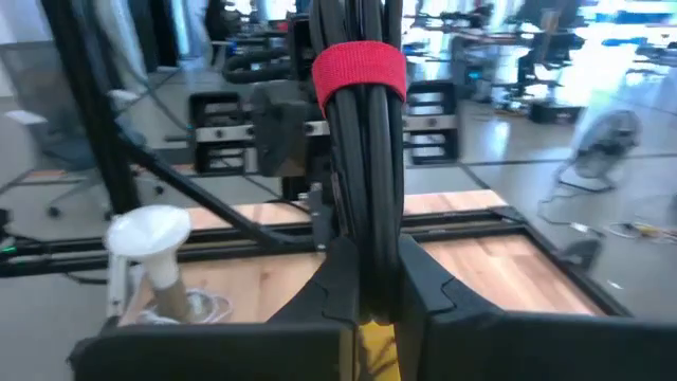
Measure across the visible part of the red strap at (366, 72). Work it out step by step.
Real span ≈ 2.8 cm
Edges: (314, 84), (405, 65)
Span in pixels = sqrt((405 - 314)^2 + (84 - 65)^2) = 93 px
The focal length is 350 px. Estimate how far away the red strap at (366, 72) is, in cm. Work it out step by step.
Depth = focal length * real span / span in pixels = 350 * 2.8 / 93 = 10.5 cm
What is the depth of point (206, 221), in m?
0.697
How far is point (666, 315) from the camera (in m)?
1.590
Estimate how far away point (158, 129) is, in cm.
333.4
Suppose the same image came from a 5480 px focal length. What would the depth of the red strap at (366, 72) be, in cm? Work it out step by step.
Depth = focal length * real span / span in pixels = 5480 * 2.8 / 93 = 165.0 cm
